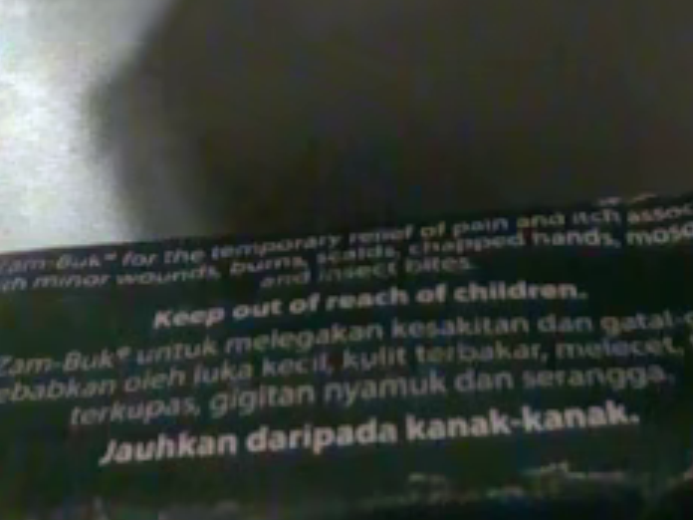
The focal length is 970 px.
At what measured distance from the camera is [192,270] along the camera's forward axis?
0.070 m

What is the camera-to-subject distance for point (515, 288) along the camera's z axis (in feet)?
0.218

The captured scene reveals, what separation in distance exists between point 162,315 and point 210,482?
0.014 metres

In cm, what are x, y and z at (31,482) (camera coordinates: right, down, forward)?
(-1.8, 1.3, 5.8)

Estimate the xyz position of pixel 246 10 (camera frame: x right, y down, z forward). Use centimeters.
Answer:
(-0.8, -2.0, 7.8)

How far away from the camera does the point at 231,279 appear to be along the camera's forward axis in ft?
0.227

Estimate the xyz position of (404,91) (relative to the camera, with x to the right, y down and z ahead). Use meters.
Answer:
(0.005, -0.015, 0.083)

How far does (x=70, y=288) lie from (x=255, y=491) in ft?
0.074

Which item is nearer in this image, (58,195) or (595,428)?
(595,428)

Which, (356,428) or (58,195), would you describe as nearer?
(356,428)

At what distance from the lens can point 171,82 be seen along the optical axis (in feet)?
0.269

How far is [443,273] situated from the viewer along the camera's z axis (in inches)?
2.67

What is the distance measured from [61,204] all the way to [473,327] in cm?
4.4

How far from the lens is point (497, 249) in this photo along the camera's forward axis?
0.227 feet

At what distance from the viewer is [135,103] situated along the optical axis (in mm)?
83

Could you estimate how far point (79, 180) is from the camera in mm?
88

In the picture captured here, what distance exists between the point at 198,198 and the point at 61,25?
0.020 meters

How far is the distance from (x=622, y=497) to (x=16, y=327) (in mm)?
41

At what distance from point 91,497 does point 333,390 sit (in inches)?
0.60

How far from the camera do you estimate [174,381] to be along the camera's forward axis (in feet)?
0.205
